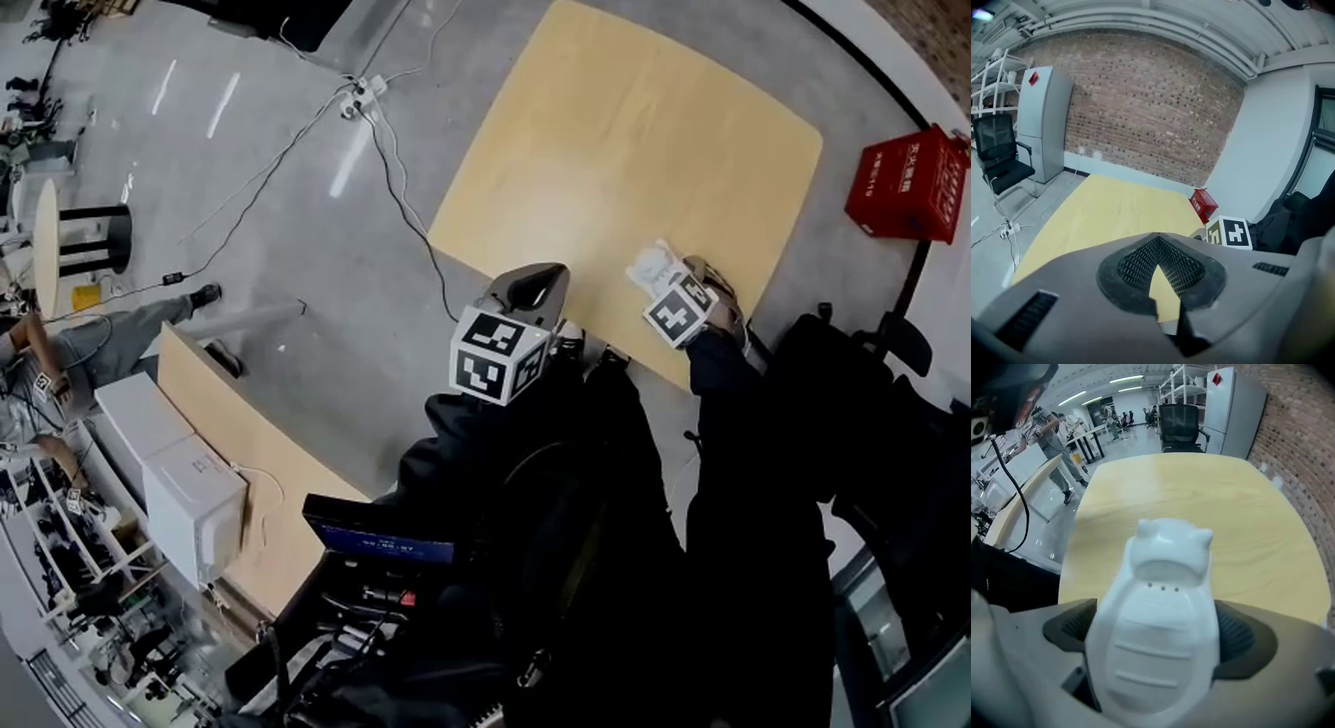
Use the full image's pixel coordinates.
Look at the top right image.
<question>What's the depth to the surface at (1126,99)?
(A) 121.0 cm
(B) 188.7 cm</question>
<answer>(A)</answer>
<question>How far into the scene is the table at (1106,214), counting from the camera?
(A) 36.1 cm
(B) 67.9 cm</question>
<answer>(A)</answer>
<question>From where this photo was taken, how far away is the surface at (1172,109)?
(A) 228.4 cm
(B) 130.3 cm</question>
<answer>(B)</answer>
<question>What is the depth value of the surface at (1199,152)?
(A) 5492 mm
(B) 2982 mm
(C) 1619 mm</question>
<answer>(C)</answer>
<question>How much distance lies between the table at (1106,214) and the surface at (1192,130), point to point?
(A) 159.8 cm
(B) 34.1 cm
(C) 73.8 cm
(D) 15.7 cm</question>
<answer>(A)</answer>
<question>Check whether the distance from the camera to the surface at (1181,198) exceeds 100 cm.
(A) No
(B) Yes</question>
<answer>(A)</answer>
